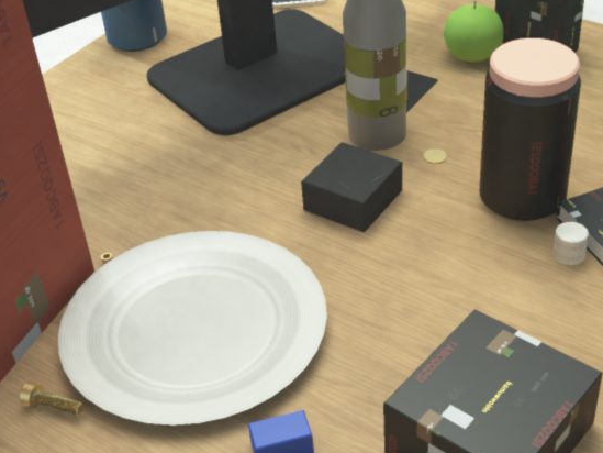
Q1. Could you check which is nearer to the camera, the block @ [281, 440] or the monitor @ [213, 68]?
A1. block

Q2. how far is the jar @ [528, 128] from the block @ [281, 440] in real life
Give it in metres. Number only.
A2. 0.337

Q3. How long would a straight line from the spot at pixel [480, 422] to the monitor @ [213, 68] be, in metres? Number only.
A3. 0.596

Q4. I'm trying to figure out how much farther back the spot at pixel [317, 172] is than the spot at pixel [243, 448]. Any idea, in metres? Number only.
A4. 0.191

Q5. For the spot at pixel [480, 422] and the spot at pixel [565, 315], whose distance to the camera is larger?
A5. spot at pixel [565, 315]

Q6. Give me the range from the camera to the jar @ [528, 128]. Give it in metres. Number only.
A6. 0.862

Q7. Estimate, in the real 3D scene, the distance from the spot at pixel [6, 258] to the spot at pixel [317, 172]. Give it in metres. Number only.
A7. 0.298

Q8. I'd like the distance from the camera to the spot at pixel [370, 9]. Give it in metres. Number only.
A8. 0.937

